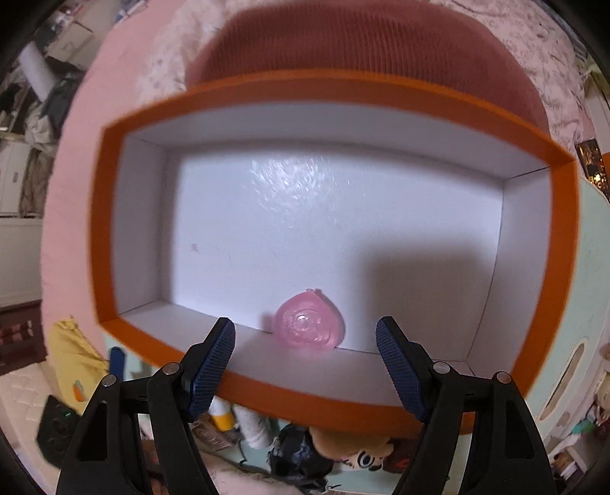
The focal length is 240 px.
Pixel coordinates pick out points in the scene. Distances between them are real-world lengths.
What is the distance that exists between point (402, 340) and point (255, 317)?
4.52 inches

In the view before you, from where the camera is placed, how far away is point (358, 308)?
153 millimetres

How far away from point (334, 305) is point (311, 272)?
27 millimetres

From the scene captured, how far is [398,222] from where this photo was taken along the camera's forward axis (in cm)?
13.8

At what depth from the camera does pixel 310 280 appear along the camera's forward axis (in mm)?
159

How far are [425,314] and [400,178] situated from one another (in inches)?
3.59

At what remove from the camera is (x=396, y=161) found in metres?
0.13

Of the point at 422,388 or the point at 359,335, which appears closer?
the point at 422,388

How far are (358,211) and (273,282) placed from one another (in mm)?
76

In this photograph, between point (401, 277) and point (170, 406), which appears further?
point (401, 277)

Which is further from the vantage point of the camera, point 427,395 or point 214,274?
point 214,274

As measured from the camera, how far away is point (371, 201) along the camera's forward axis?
141mm

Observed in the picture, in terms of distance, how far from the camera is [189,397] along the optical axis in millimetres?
62

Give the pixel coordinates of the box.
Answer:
(336, 96)

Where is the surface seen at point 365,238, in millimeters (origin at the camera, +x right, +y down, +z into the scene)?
(39, -18, 146)

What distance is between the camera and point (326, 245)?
153 millimetres

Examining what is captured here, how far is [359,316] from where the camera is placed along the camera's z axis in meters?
0.15

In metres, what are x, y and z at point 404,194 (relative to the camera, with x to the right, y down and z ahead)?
(0.063, -0.045, 0.134)
